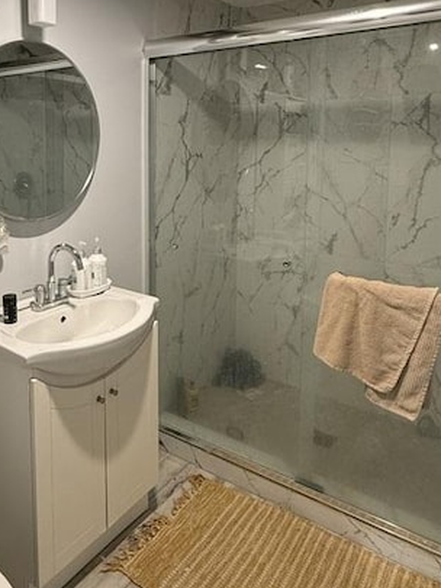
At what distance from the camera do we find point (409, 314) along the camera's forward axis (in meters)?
2.01

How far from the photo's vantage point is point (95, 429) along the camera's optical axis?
5.50ft

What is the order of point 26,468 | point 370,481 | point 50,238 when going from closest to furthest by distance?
point 26,468 → point 50,238 → point 370,481

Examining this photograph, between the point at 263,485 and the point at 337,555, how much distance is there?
0.40m

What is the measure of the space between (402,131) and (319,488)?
5.02 ft

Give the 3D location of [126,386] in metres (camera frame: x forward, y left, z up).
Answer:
(1.79, 0.33, -0.30)

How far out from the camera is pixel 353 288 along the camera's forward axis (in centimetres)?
208

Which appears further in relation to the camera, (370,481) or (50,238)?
(370,481)

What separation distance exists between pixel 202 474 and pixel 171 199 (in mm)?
1247

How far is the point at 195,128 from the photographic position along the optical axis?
244 cm

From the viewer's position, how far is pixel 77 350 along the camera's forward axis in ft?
4.77

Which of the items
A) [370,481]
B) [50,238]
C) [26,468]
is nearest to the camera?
[26,468]

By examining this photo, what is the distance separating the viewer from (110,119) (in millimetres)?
2039

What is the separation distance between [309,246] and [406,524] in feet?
3.63

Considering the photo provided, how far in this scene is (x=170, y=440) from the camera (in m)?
2.60

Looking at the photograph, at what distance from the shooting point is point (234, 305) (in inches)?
109

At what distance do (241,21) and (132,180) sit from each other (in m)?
1.33

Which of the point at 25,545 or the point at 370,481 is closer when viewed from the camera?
the point at 25,545

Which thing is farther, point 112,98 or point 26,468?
point 112,98

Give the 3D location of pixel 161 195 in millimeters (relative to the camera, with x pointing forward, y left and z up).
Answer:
(2425, 297, 503)

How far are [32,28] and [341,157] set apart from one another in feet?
4.75

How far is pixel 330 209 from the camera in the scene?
2.36 metres

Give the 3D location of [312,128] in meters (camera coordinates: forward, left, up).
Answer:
(2.32, -0.42, 0.79)
